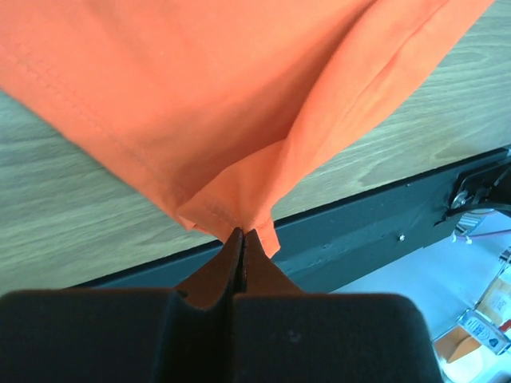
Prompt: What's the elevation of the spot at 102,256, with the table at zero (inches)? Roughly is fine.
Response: Its height is 0 in.

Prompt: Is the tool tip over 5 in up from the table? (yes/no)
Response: No

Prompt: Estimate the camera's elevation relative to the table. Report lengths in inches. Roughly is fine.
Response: It's 6 in up.

